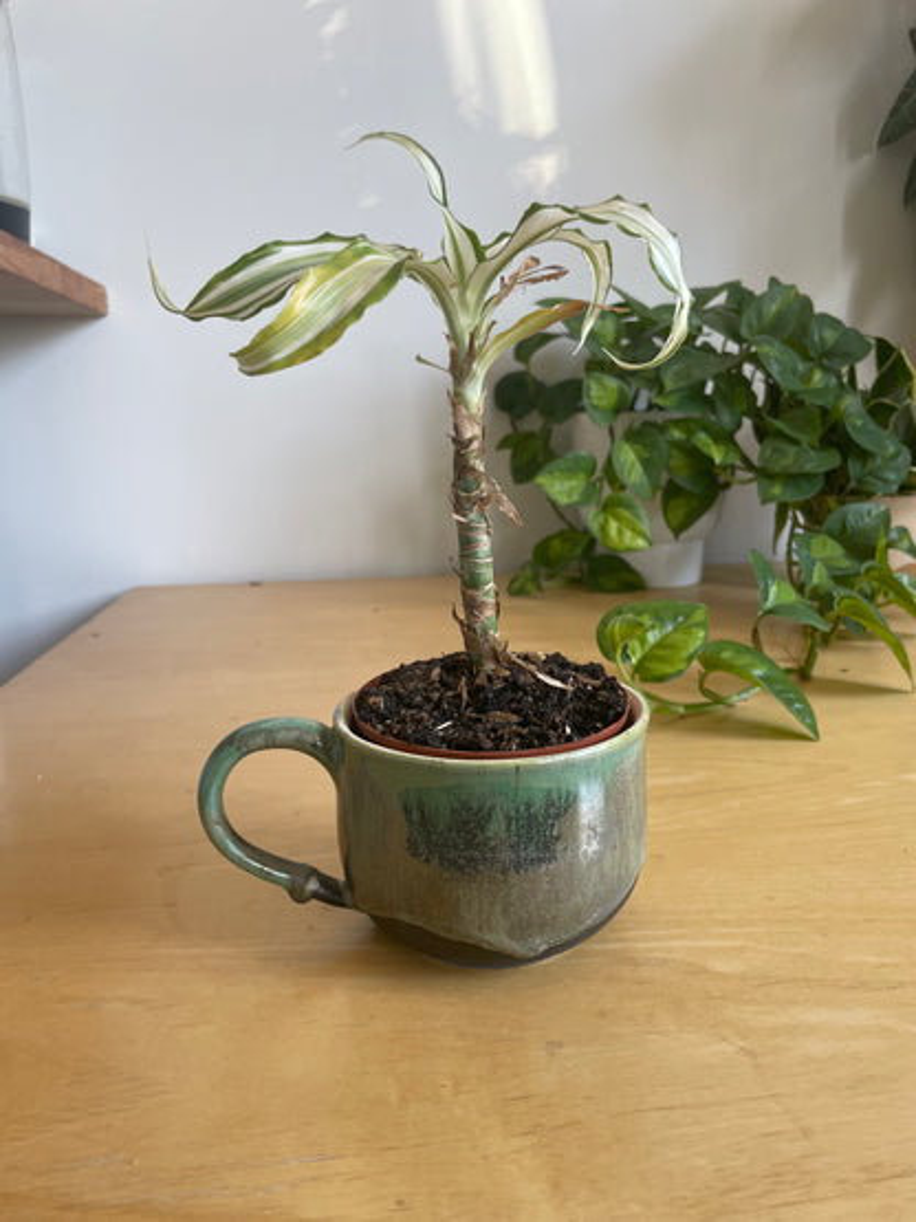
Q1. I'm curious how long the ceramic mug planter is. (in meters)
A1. 0.128 m

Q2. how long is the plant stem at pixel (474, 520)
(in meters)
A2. 0.098 m

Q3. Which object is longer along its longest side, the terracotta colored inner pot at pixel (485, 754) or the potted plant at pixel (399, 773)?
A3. the potted plant

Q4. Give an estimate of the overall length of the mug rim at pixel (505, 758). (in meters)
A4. 0.088 m

